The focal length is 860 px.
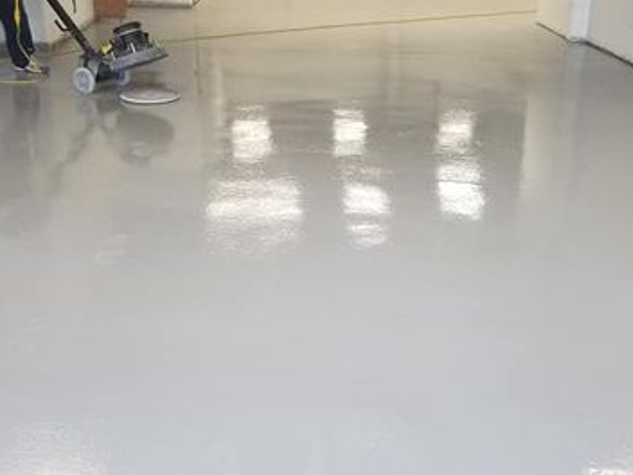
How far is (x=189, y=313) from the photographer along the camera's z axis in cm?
267

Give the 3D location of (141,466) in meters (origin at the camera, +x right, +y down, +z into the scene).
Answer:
(-0.39, 0.52, 1.98)

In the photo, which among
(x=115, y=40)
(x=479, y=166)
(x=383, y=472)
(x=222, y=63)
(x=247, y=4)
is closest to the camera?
(x=383, y=472)

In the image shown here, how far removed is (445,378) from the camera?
2.31 meters

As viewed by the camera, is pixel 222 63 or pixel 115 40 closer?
pixel 115 40

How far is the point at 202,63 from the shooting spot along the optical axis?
21.1 ft

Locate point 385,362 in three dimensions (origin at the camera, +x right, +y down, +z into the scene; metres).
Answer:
(0.19, 0.35, 2.40)

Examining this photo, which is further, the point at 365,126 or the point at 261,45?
the point at 261,45

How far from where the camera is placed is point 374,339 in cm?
252

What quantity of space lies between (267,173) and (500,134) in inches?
57.7

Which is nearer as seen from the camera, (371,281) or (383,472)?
(383,472)

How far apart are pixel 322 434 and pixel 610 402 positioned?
0.76 m

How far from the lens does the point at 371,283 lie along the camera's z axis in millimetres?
2890

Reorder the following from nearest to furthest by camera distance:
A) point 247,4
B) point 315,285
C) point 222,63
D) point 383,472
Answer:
1. point 383,472
2. point 315,285
3. point 222,63
4. point 247,4

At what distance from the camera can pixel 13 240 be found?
10.6ft

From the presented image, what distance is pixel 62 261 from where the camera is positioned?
119 inches

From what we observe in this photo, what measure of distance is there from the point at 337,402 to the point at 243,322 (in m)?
0.52

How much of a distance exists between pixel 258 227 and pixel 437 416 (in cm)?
139

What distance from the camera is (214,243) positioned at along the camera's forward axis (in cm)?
318

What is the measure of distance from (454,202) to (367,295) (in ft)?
3.28

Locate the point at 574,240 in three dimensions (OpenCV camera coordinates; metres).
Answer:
(0.99, 0.01, 3.22)

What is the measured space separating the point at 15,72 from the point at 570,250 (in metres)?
4.20

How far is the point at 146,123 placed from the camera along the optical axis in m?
4.81
